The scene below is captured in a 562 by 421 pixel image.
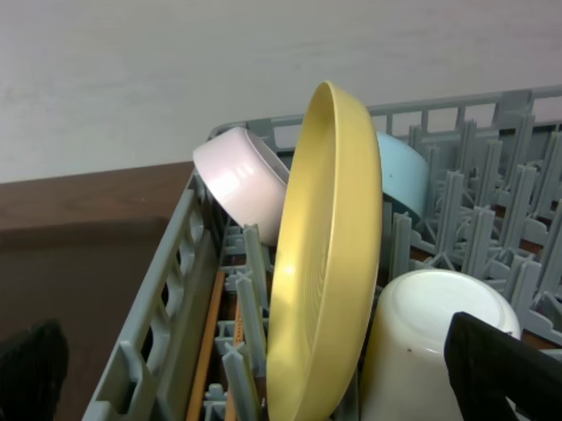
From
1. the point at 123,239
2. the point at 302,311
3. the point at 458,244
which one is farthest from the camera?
the point at 123,239

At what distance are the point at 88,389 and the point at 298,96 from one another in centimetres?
45.5

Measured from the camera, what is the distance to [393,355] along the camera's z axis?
170 mm

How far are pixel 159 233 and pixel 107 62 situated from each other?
0.925 ft

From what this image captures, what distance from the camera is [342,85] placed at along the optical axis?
1.853 ft

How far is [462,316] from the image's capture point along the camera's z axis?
0.095 meters

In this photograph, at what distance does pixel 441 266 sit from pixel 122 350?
271 mm

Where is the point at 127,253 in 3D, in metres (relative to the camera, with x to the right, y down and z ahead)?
(-0.172, 0.048, 0.416)

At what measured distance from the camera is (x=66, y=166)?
61.4 cm

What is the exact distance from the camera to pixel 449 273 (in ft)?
0.636

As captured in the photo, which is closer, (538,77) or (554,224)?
(554,224)

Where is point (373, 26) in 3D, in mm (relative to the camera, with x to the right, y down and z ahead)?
(124, -249, 528)

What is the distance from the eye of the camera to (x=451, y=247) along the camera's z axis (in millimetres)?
348

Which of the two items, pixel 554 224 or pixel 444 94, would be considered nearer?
pixel 554 224

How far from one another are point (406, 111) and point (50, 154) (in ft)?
1.795

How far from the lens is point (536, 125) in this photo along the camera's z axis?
0.449m

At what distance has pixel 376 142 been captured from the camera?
157 millimetres

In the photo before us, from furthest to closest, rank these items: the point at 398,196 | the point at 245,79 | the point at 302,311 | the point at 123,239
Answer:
the point at 245,79 > the point at 123,239 > the point at 398,196 > the point at 302,311

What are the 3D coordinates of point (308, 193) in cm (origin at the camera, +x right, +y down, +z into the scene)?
(2.0, -1.3, 29.4)

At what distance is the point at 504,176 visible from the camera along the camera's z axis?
1.431ft

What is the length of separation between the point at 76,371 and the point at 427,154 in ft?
1.349

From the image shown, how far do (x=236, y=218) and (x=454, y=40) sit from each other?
43.2cm

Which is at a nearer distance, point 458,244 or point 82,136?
point 458,244
